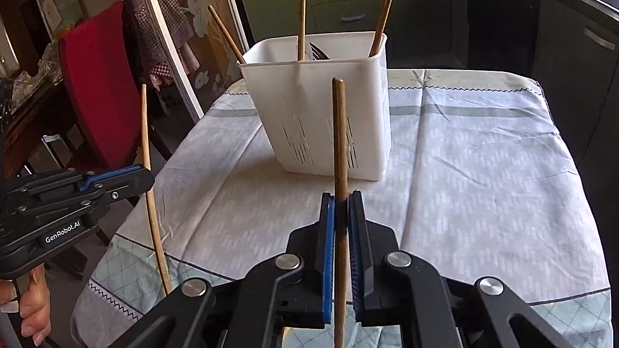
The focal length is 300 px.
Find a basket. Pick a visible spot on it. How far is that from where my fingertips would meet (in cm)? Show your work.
Where the fingertips would meet: pixel (338, 214), depth ≈ 12.9 cm
Basket: pixel (289, 91), depth ≈ 28.2 cm
Forward = object depth - fingertip depth = 28.2 - 12.9 = 15.3 cm
Right of the fingertips ≈ -4.6 cm
Down from the fingertips ≈ -7.6 cm
Total distance = √(forward² + right² + down²) = √(15.3² + (-4.6)² + (-7.6)²) = 17.7 cm
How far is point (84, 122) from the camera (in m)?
0.753
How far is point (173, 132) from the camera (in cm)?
186.1
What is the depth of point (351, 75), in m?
0.250
